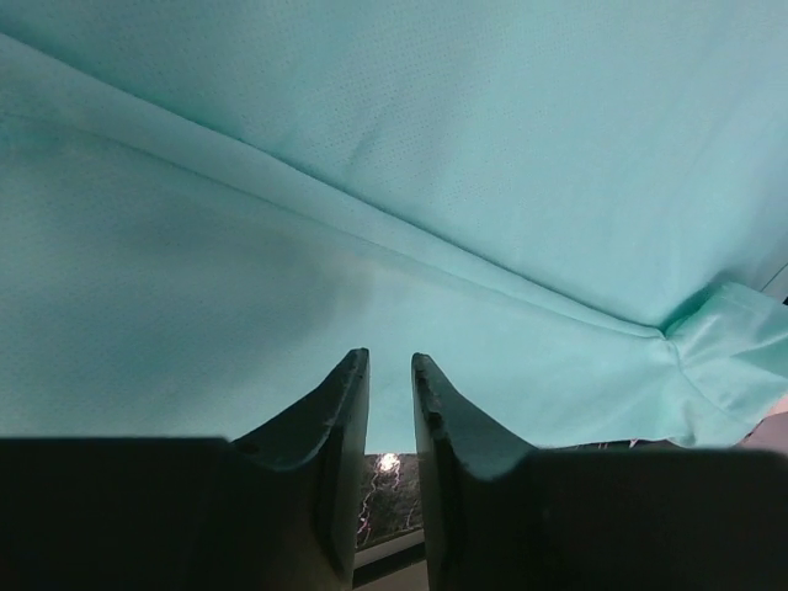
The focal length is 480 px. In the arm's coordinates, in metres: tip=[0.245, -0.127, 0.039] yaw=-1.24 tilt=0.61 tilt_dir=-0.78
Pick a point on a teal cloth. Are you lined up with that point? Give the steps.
Teal cloth: at (530, 193)
Spot straight below the gripper: (344, 310)
Error right in the picture ≈ 0.081 m
Error up in the picture ≈ 0.028 m
Picture right, in the arm's axes = (cos(yaw), sin(yaw)) = (cos(-1.24), sin(-1.24)) = (0.325, -0.946)
Picture up, in the arm's axes = (-sin(yaw), cos(yaw)) = (0.946, 0.325)
Move = error right × picture right + error up × picture up = 0.081 × (0.325, -0.946) + 0.028 × (0.946, 0.325) = (0.053, -0.068) m
New position = tip + move = (0.245, -0.127) + (0.053, -0.068) = (0.298, -0.195) m
Length of the move = √(0.053² + (-0.068)²) = 0.086 m
Lined up (within 0.02 m)? 0.086 ≥ 0.02, so no
